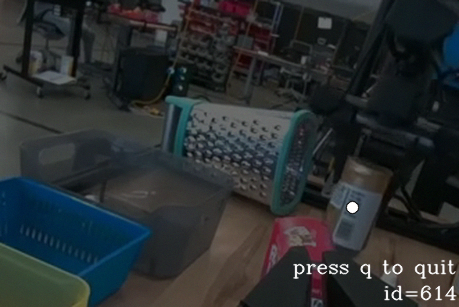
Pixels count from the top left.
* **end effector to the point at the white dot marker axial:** 38.1 cm.
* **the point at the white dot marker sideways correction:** 7.7 cm right.
